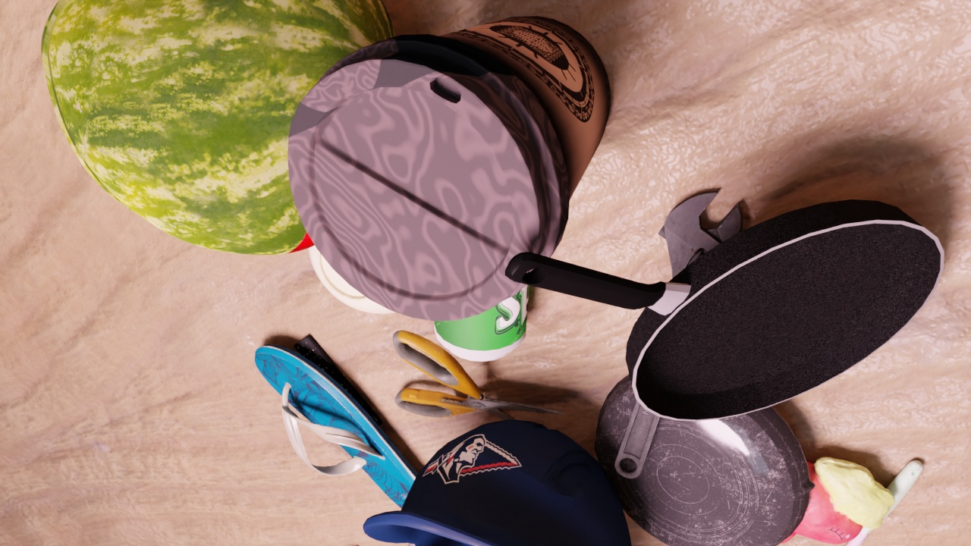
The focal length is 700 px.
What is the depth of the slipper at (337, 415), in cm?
84.2
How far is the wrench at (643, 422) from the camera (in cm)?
59.6
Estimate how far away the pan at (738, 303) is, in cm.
46.6
